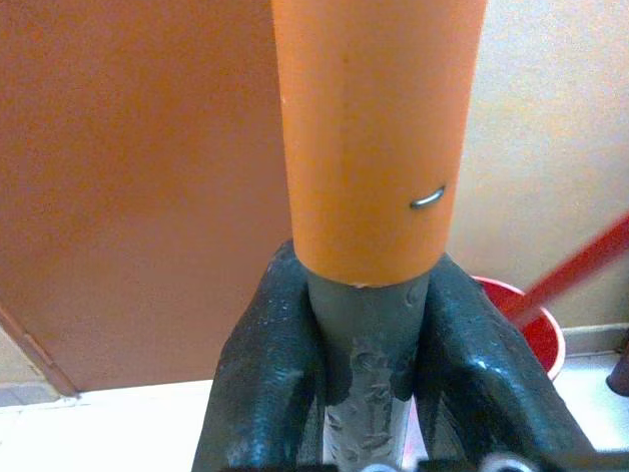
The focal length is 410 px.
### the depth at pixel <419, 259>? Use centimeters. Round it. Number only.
6

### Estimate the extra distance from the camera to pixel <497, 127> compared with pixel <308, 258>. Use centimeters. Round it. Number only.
58

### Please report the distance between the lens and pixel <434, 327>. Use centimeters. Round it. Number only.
7

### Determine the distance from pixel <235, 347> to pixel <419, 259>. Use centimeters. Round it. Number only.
3

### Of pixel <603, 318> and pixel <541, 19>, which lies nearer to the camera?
pixel <541, 19>

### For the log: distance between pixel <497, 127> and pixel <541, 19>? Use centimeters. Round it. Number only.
16

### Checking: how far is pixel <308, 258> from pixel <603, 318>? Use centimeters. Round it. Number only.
109

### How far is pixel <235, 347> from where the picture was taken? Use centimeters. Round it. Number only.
6

